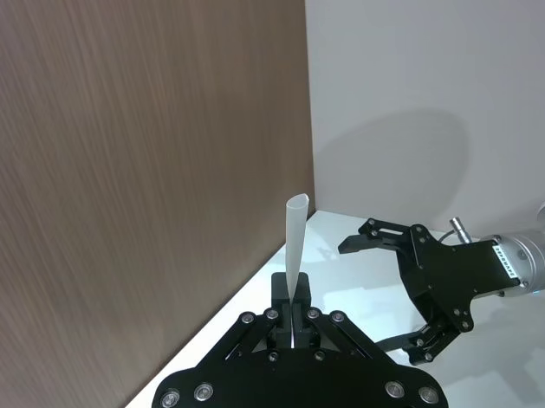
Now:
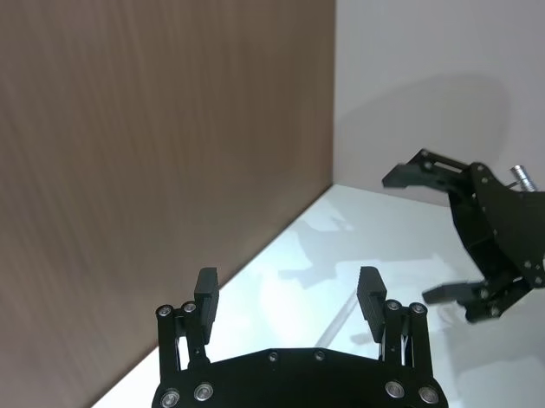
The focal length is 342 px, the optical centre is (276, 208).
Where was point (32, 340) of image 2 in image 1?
[40, 378]
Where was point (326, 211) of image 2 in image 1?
[310, 240]
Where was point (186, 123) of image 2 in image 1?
[173, 173]
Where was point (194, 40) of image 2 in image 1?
[177, 102]
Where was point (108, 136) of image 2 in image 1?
[104, 193]
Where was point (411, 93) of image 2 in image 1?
[381, 128]
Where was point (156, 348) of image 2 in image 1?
[153, 378]
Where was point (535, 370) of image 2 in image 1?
[494, 381]
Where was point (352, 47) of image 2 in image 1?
[325, 87]
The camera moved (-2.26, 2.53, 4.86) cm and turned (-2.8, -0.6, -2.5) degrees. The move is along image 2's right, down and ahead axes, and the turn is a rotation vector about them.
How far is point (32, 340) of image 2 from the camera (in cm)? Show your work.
In image 1: (40, 378)
Lens distortion: small
Corrected for the turn = (40, 378) rotated by (2.8, 0.6, 2.5) degrees = (44, 347)
Parallax in x = 44 − 32 = 12 px
Pixels from centre = 44 − 276 = -232 px
Depth = (focal length × move right − pixels from centre × move ahead) ÷ parallax = (342 × (-2.26) − (-232) × 4.86) ÷ 12 = (-772.92 − (-1127.52)) ÷ 12 = 354.6 ÷ 12 = 29.6 cm
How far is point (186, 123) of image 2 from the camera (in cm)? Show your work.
In image 1: (173, 173)
Lens distortion: small
Corrected for the turn = (173, 173) rotated by (2.8, 0.6, 2.5) degrees = (178, 152)
Parallax in y = 152 − 123 = 29 px
Pixels from centre = 152 − 208 = -56 px
Depth = (focal length × move down − pixels from centre × move ahead) ÷ parallax = (342 × 2.53 − (-56) × 4.86) ÷ 29 = (865.26 − (-272.16)) ÷ 29 = 1137.42 ÷ 29 = 39.2 cm
